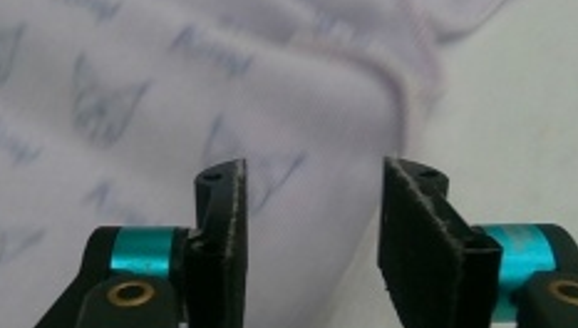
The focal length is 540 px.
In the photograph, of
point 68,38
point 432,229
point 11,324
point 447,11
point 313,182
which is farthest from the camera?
point 447,11

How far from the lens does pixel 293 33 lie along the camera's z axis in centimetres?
21.6

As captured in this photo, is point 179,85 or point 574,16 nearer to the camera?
point 179,85

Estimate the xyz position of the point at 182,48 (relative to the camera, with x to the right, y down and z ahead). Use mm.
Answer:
(-39, -42, 198)

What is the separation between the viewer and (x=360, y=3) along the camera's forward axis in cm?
22.2

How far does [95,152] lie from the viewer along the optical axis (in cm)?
17.8

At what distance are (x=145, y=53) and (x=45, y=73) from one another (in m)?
0.038

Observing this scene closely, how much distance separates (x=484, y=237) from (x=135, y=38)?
0.163 metres

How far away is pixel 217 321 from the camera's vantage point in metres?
0.075

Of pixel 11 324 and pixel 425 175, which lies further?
pixel 11 324

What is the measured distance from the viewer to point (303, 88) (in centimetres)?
18.2

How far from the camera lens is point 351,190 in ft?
0.556

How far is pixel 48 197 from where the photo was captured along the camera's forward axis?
16.5 cm

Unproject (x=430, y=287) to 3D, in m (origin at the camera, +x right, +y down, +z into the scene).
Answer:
(0.021, 0.019, 0.082)

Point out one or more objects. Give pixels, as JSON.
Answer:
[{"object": "hem", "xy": [410, 75]}]

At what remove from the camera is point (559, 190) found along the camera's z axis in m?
0.178

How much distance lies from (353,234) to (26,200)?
102mm

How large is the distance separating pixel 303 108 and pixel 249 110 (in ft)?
0.059
